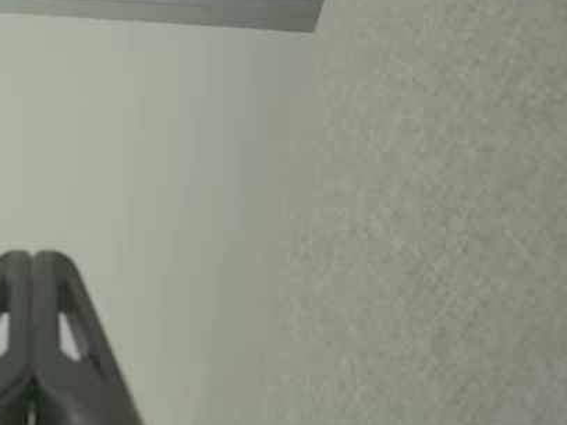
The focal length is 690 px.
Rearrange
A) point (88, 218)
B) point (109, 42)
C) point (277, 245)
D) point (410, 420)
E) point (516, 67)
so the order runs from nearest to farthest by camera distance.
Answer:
point (516, 67), point (410, 420), point (277, 245), point (109, 42), point (88, 218)

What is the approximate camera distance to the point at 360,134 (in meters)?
0.315

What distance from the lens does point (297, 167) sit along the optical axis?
38.3 cm

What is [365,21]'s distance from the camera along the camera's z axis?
327 mm

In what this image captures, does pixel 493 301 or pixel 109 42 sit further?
pixel 109 42

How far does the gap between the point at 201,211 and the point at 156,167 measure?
8.0 centimetres

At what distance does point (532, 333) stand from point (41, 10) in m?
0.545

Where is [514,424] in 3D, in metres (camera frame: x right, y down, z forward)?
(0.061, 0.058, 0.216)

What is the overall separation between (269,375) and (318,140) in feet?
0.433

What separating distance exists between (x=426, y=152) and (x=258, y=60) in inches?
18.42

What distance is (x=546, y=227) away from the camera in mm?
212

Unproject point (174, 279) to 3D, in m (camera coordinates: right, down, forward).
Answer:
(-0.130, 0.081, 0.849)

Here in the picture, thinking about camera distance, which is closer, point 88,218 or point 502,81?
point 502,81

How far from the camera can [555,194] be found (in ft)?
0.691

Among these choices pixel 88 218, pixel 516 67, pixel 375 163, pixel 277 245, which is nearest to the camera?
pixel 516 67

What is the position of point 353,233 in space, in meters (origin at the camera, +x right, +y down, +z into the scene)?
(0.027, 0.008, 0.313)

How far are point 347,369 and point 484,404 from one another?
3.23 inches

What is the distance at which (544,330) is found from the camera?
0.689ft

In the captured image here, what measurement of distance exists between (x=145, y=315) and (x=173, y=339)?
5.8 cm

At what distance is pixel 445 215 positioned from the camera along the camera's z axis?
0.829 ft

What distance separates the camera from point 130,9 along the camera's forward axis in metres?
0.646

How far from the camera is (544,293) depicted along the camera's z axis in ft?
0.692

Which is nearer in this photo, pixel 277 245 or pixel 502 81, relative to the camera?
pixel 502 81
